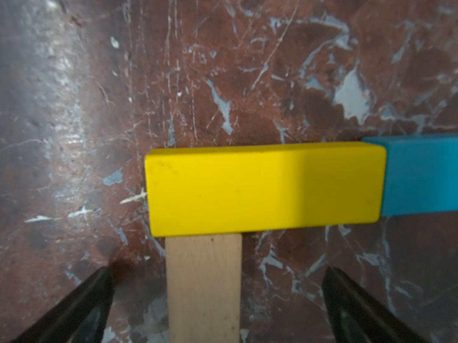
What translation of the gripper, in its own frame, lands the fingertips on the light-blue block?
right 0.095 m, up 0.043 m, forward 0.012 m

